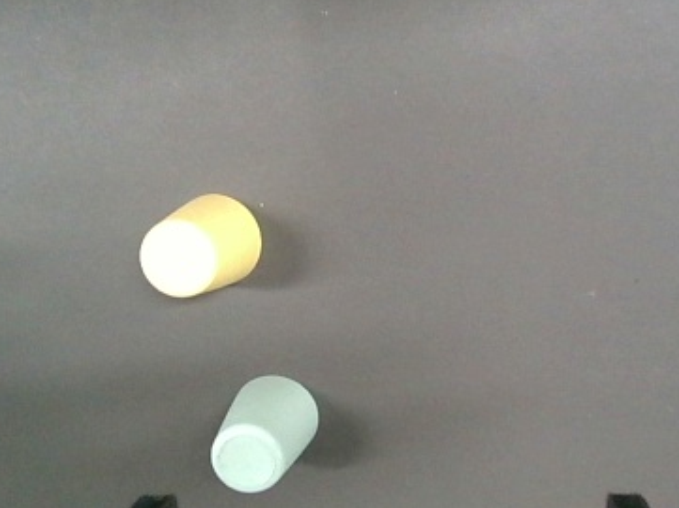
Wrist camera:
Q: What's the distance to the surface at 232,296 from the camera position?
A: about 62.9 centimetres
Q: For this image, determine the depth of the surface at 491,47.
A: about 55.5 centimetres
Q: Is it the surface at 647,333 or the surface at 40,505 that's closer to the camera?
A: the surface at 647,333
